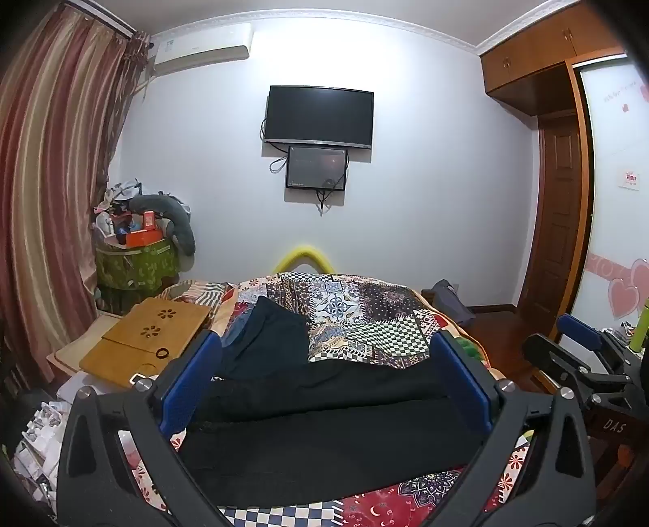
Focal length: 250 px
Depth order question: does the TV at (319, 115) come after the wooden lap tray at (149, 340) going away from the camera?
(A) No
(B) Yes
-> (B) Yes
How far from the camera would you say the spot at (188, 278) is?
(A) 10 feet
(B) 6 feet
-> (B) 6 feet
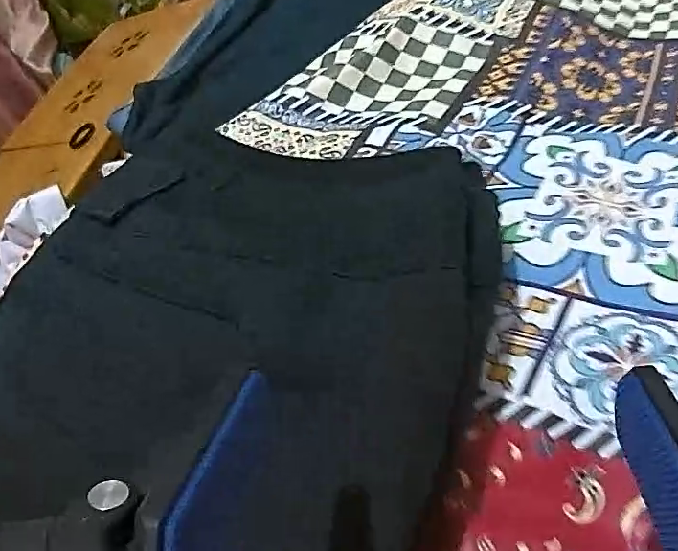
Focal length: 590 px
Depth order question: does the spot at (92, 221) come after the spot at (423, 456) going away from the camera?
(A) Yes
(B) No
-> (A) Yes
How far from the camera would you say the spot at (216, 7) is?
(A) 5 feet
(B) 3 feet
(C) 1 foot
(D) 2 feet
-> (D) 2 feet
